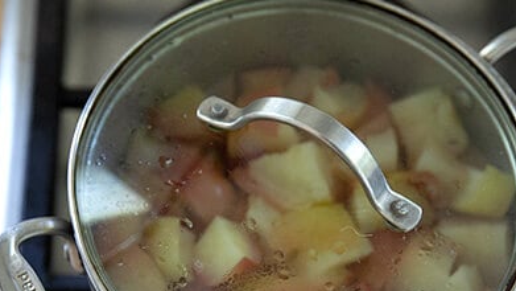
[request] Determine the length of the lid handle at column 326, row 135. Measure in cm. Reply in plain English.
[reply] It's 10.6 cm long.
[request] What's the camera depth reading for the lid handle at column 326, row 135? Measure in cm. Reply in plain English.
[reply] It's roughly 69.1 cm from the lens.
